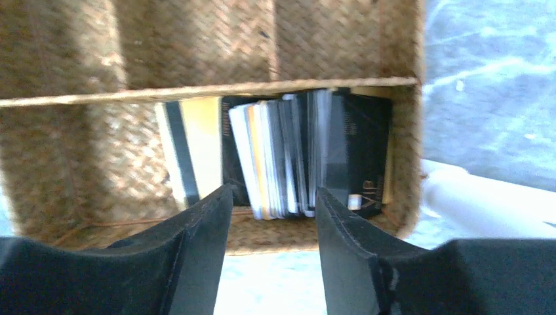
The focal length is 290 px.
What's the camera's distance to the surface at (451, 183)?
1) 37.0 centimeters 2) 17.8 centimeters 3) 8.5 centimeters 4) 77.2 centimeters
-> 2)
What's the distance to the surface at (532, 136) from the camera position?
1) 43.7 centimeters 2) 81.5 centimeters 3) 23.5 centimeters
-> 3)
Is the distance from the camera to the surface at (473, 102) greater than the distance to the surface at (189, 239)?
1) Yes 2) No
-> 1)
